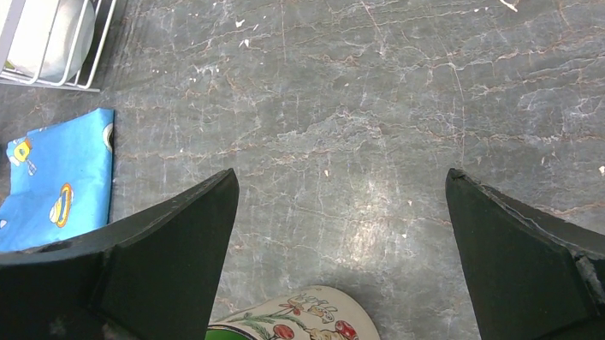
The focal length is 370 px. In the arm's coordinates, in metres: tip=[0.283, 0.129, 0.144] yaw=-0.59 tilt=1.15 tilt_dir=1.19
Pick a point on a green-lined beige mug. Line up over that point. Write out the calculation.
Green-lined beige mug: at (300, 319)
Where the gripper would land: (418, 194)
Gap right in the picture: about -0.056 m
Gap up in the picture: about -0.074 m
Picture right, in the arm's axes = (cos(yaw), sin(yaw)) = (cos(-0.59), sin(-0.59)) = (0.831, -0.556)
Picture up, in the arm's axes = (-sin(yaw), cos(yaw)) = (0.556, 0.831)
Move = gap right * picture right + gap up * picture up = -0.056 * (0.831, -0.556) + (-0.074) * (0.556, 0.831) = (-0.088, -0.030) m
New position = tip + move = (0.283, 0.129) + (-0.088, -0.030) = (0.195, 0.099) m
Distance to move = sqrt((-0.088)^2 + (-0.030)^2) = 0.093 m
Lined up to begin with (within 0.02 m)? 0.093 >= 0.02, so no
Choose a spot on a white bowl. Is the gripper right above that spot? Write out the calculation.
White bowl: at (47, 32)
Where the gripper would land: (418, 194)
Gap right in the picture: about -0.351 m
Gap up in the picture: about 0.166 m
Picture right, in the arm's axes = (cos(yaw), sin(yaw)) = (cos(-0.59), sin(-0.59)) = (0.831, -0.556)
Picture up, in the arm's axes = (-sin(yaw), cos(yaw)) = (0.556, 0.831)
Move = gap right * picture right + gap up * picture up = -0.351 * (0.831, -0.556) + 0.166 * (0.556, 0.831) = (-0.199, 0.333) m
New position = tip + move = (0.283, 0.129) + (-0.199, 0.333) = (0.084, 0.462) m
Distance to move = sqrt((-0.199)^2 + 0.333^2) = 0.388 m
Lined up (within 0.02 m)? 0.388 >= 0.02, so no
